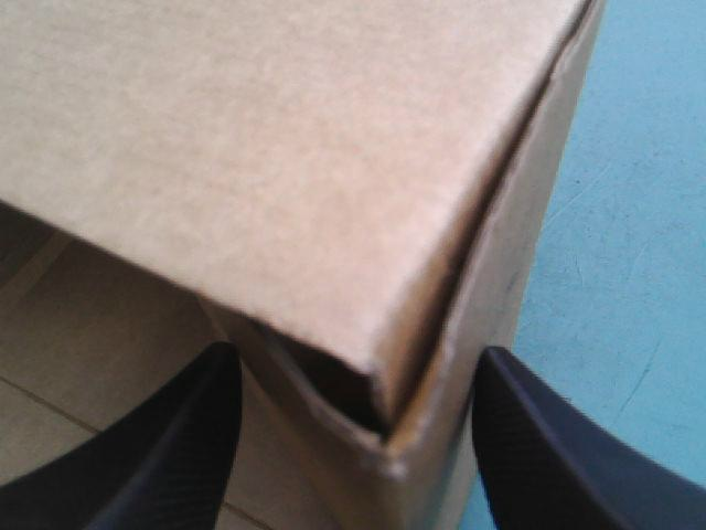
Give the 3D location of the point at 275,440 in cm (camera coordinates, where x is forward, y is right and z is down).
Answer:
(24.0, -3.3, 8.8)

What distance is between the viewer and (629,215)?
0.929ft

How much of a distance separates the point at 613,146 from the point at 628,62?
0.237ft

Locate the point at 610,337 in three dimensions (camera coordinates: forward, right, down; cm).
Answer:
(25.0, 11.8, 4.4)

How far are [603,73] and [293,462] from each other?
28.9 centimetres

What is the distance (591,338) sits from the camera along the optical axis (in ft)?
0.821

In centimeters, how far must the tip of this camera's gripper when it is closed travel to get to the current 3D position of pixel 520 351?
15.0

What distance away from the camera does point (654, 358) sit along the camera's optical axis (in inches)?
9.53

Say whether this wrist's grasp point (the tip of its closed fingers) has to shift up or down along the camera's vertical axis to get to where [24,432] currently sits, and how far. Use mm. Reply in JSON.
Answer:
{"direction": "down", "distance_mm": 57}

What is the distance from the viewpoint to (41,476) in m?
0.070

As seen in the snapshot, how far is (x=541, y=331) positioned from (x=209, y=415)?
0.194m

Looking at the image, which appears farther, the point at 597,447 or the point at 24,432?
the point at 24,432

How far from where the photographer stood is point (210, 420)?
9.8 centimetres

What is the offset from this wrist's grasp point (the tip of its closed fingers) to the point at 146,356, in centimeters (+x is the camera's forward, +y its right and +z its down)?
(14.7, -10.2, 2.5)

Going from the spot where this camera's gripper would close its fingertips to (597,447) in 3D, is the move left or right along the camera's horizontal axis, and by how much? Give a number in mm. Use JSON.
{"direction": "right", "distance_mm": 35}

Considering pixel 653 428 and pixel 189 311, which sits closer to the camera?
pixel 653 428

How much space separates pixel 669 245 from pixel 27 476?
0.931 feet

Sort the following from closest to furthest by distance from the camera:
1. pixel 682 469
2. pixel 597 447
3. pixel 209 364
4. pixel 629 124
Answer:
pixel 597 447
pixel 209 364
pixel 682 469
pixel 629 124

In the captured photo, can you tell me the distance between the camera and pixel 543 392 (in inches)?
3.83

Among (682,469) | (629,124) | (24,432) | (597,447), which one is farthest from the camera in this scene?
(629,124)

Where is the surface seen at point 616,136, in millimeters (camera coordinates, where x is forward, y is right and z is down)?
(313, 151, -59)

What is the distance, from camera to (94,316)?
11.20 inches

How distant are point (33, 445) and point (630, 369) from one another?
0.270m

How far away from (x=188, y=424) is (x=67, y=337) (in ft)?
0.743

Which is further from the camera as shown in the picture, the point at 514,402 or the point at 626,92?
the point at 626,92

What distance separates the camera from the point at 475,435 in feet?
0.383

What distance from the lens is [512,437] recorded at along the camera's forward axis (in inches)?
3.81
